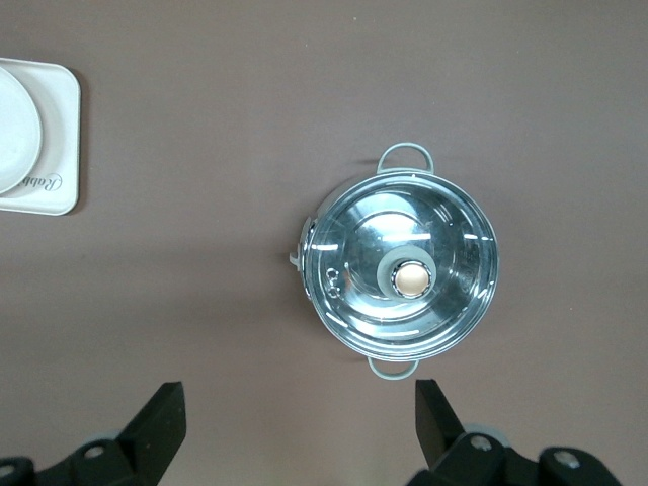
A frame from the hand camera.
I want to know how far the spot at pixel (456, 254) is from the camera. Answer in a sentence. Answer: From the look of it, the spot at pixel (456, 254) is 52.0 cm from the camera.
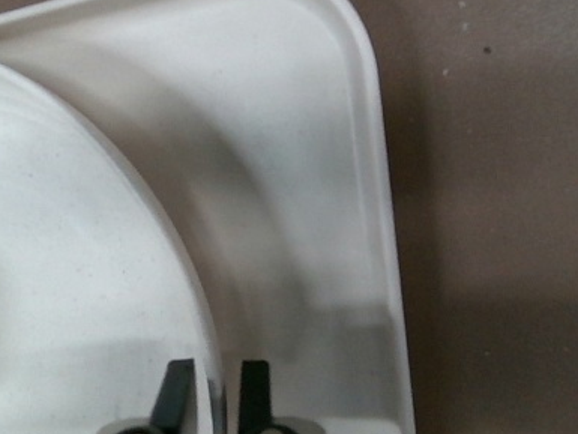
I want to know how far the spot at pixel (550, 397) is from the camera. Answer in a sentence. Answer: From the look of it, the spot at pixel (550, 397) is 14.8 cm from the camera.
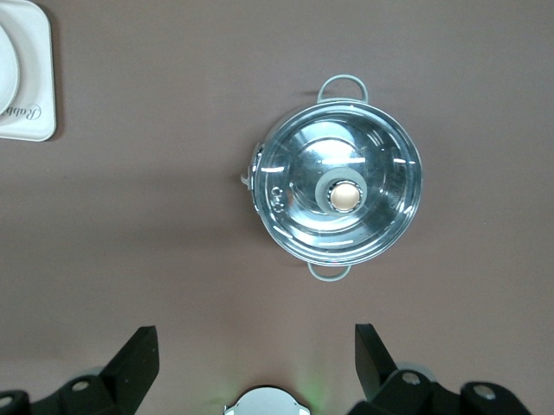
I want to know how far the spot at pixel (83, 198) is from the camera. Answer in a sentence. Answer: From the look of it, the spot at pixel (83, 198) is 61.9 cm from the camera.
